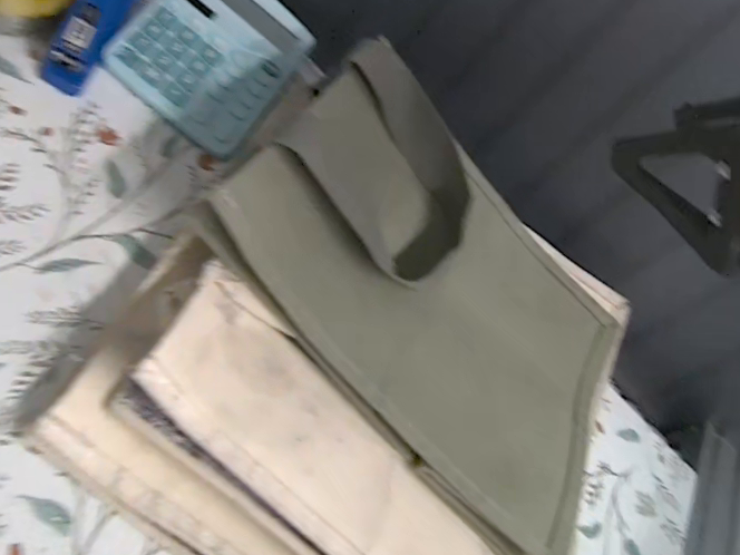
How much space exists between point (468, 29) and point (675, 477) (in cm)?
40.6

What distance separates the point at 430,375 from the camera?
506 millimetres

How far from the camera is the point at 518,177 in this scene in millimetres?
705

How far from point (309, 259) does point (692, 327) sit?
1.333 feet

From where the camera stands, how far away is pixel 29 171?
469 mm

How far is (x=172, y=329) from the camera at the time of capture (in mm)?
407

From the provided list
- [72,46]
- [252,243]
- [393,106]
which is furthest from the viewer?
[393,106]

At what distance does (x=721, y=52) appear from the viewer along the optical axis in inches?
22.44

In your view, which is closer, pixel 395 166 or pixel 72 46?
pixel 72 46

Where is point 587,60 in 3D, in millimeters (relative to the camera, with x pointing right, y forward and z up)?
(177, 619, 170)

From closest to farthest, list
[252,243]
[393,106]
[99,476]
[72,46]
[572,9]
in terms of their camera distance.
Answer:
[99,476] < [252,243] < [72,46] < [393,106] < [572,9]

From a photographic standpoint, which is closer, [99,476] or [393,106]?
[99,476]

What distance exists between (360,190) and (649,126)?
10.73 inches

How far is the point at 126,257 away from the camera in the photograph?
0.48 metres

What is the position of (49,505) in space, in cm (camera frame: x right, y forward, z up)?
(-16.9, 39.3, -11.0)

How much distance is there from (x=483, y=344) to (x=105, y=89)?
0.33 metres

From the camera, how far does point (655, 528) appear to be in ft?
2.11

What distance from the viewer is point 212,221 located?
44.8cm

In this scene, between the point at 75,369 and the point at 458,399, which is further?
the point at 458,399

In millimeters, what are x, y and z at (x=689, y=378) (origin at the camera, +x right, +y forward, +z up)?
(296, 736, -84)

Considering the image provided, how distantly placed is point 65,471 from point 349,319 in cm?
18.5

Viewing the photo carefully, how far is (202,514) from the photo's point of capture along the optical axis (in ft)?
1.38

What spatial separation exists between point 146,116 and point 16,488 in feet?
0.87
